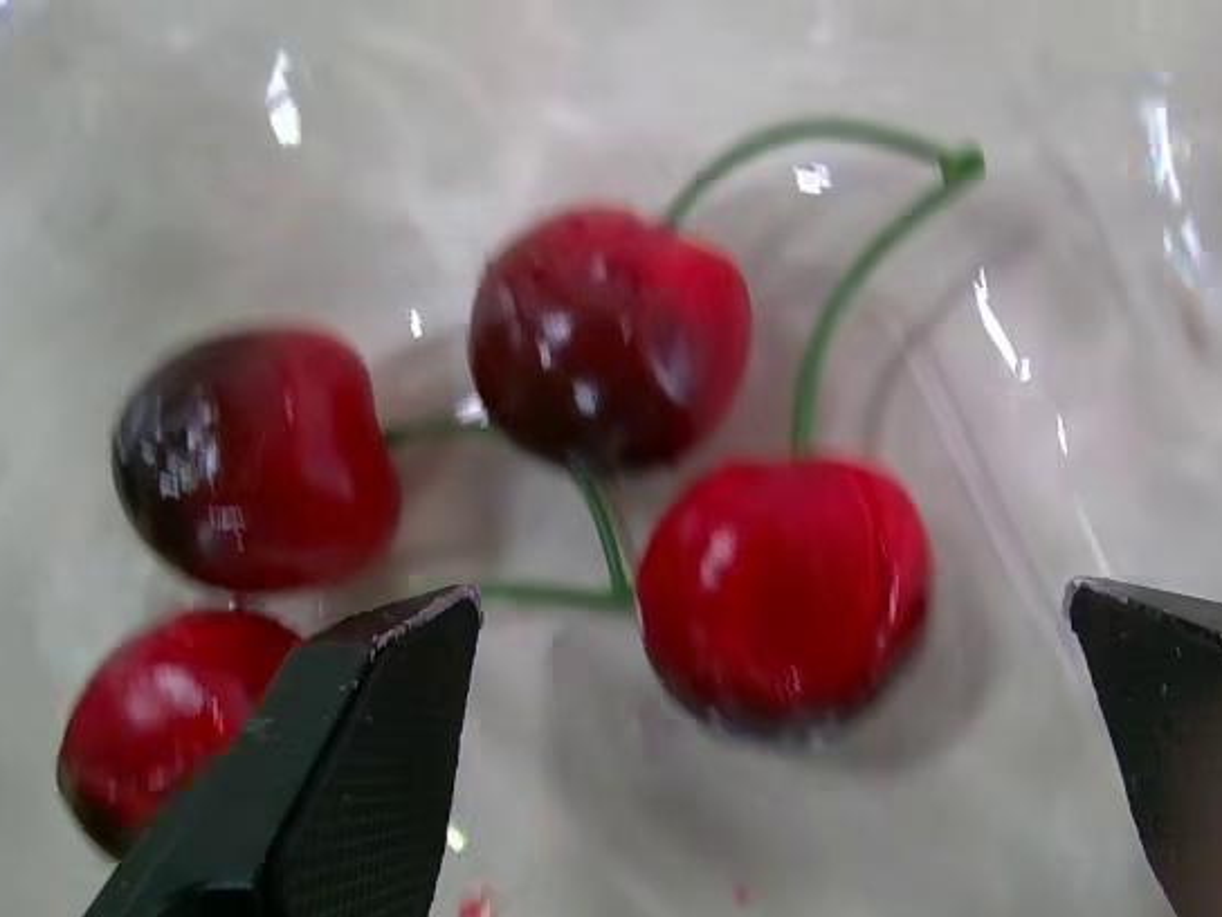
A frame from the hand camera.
Question: The cherries at 609,336: how wide? Answer in a sentence.
Answer: That'd be about 0.031 meters.

Question: what's the real distance the cherries at 609,336 to the green stem at 823,336
Tell me briefly.
Answer: Straight line: 0.029 meters.

